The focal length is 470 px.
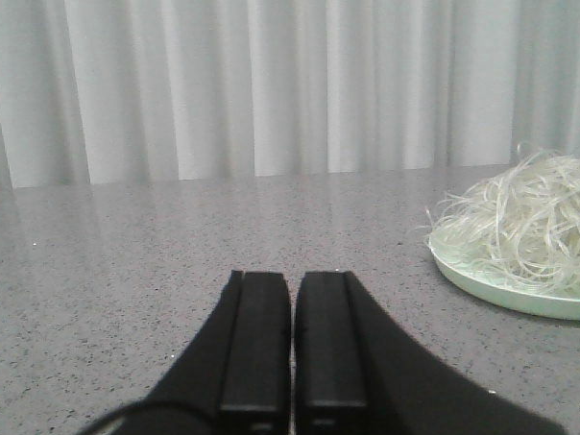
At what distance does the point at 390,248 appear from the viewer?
1.521 ft

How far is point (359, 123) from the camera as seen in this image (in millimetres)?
786

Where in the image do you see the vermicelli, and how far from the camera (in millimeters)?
(530, 220), 353 millimeters

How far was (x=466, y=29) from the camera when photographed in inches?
29.34

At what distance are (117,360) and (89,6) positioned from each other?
0.624 meters

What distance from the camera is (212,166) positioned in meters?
0.817

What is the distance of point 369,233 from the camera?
1.659 ft

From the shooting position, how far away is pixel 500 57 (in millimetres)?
737

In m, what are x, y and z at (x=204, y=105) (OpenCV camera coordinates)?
(-0.144, -0.188, 0.781)

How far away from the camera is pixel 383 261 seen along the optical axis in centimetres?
43.2

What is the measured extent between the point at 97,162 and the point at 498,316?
691 millimetres

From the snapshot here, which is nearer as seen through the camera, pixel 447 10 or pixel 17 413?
pixel 17 413

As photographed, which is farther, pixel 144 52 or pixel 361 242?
pixel 144 52

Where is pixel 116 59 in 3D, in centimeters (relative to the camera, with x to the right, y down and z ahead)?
(-28.2, -25.8, 76.3)

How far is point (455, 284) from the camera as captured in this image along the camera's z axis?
37.3 cm

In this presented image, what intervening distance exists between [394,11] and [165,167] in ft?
1.501

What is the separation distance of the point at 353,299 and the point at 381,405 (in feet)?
0.102

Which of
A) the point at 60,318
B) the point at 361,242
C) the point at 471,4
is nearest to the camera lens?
the point at 60,318
